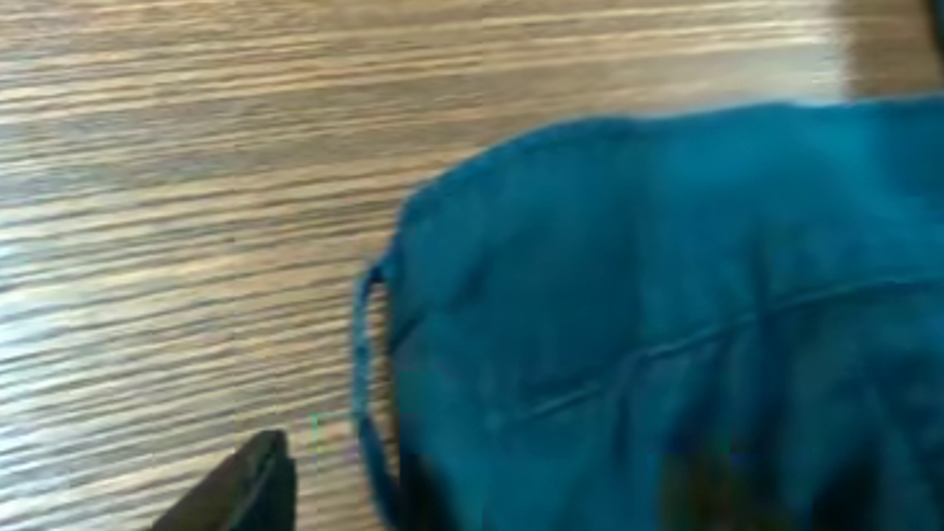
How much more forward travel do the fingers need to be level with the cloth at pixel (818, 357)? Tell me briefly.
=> 5.3 cm.
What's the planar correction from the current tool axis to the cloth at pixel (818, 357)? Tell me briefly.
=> You'd move 6.3 cm to the right and 2.5 cm down.
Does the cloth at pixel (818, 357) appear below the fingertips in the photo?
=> No.
